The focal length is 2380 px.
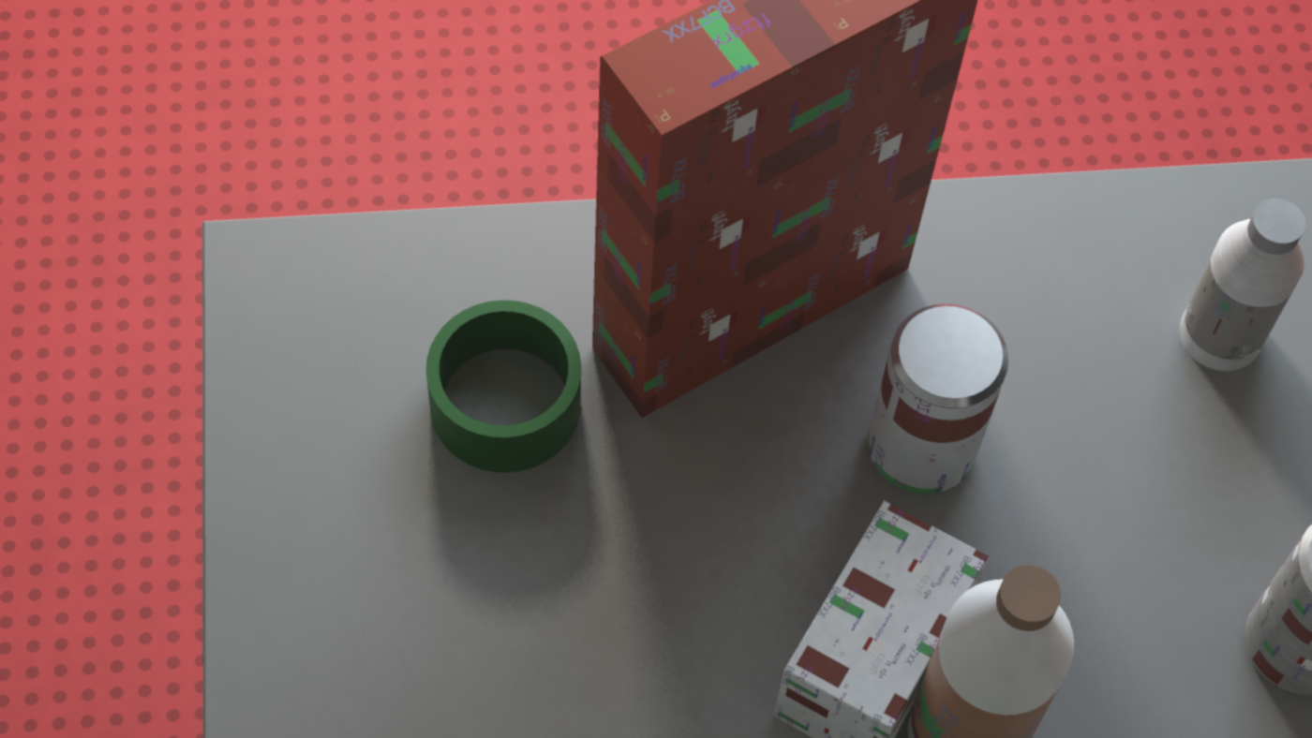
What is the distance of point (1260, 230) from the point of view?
4.445ft

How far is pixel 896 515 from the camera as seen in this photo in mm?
1331

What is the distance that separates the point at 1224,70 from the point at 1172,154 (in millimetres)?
117

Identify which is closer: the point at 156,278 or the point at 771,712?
the point at 771,712

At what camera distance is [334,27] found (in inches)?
92.04

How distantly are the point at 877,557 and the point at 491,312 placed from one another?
276 millimetres

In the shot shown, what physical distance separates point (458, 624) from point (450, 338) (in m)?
0.169

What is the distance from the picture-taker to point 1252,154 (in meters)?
2.308

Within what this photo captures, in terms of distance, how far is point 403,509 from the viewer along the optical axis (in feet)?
4.604

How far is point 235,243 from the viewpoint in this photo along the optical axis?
148.3cm

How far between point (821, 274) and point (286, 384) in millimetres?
329

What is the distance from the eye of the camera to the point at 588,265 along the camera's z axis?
1485mm

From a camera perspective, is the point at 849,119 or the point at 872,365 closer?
the point at 849,119

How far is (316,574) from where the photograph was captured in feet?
4.534

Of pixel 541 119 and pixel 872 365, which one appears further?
pixel 541 119

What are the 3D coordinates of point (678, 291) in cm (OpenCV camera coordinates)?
(1.3, -4.3, 132.1)

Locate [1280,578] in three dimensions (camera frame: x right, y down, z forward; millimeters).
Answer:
(345, 116, 1315)

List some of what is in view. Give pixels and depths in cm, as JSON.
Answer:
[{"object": "bottle", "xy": [1244, 287], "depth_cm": 138.3}]
